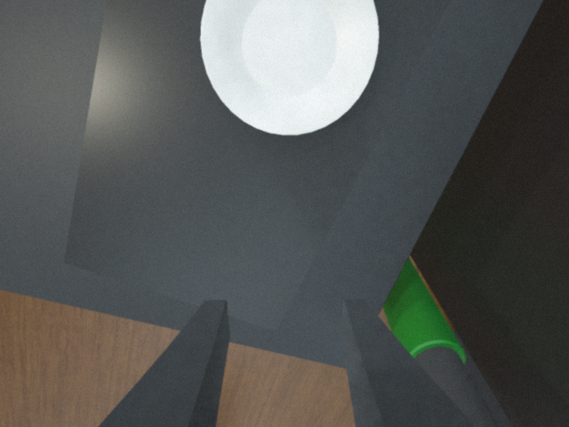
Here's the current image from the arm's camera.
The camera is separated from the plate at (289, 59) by 35.7 cm.
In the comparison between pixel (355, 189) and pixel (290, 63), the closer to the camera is pixel (290, 63).
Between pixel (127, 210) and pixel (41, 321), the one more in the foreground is pixel (127, 210).
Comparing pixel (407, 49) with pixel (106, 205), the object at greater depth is pixel (106, 205).
